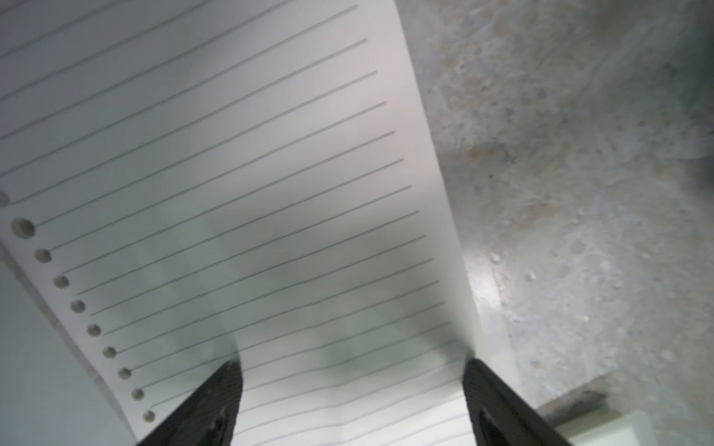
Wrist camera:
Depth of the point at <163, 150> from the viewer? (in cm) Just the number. 8.4
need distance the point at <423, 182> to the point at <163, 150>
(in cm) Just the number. 8.8
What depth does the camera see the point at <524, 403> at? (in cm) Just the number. 7.0
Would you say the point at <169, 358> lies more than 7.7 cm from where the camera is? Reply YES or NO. YES
